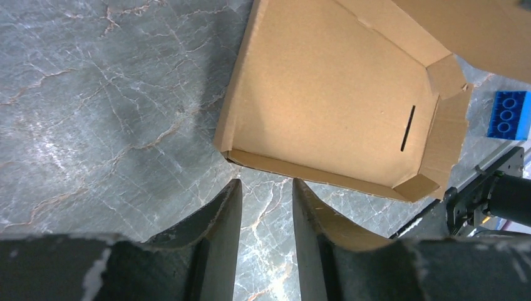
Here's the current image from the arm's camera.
Left/right direction to push the blue block located at column 510, row 125 to the box located at column 349, row 90: left.
toward the box located at column 349, row 90, the camera-relative depth direction for the blue block located at column 510, row 125: closer
